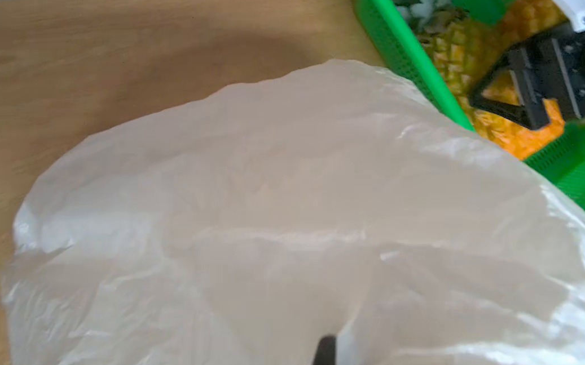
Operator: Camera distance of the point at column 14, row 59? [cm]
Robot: 37.2 cm
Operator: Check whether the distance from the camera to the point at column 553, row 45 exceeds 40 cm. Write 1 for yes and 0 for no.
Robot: 0
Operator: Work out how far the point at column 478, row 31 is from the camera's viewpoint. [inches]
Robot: 13.8 in
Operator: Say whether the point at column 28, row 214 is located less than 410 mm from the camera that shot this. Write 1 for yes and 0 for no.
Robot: 1
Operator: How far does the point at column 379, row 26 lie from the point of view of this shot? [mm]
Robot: 373 mm
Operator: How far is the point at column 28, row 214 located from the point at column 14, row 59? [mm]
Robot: 227 mm
